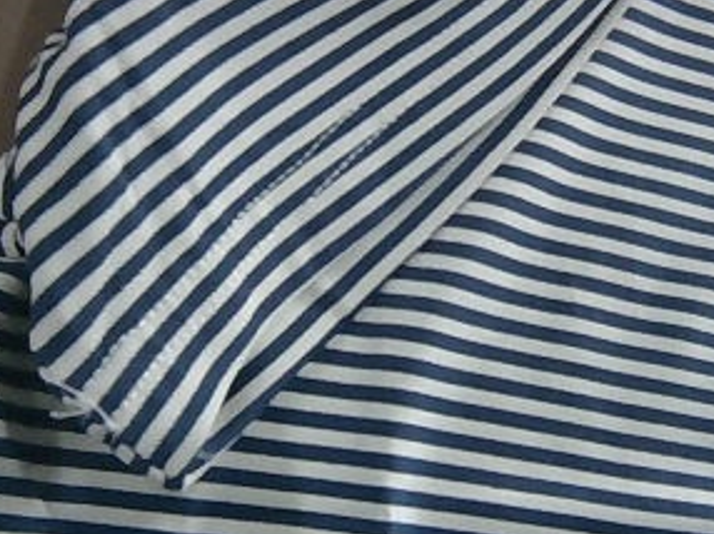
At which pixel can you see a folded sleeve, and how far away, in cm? (348, 128), 23 cm
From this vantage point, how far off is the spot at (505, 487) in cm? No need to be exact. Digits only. 23
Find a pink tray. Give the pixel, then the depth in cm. can't see any pink tray
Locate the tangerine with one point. not in the image
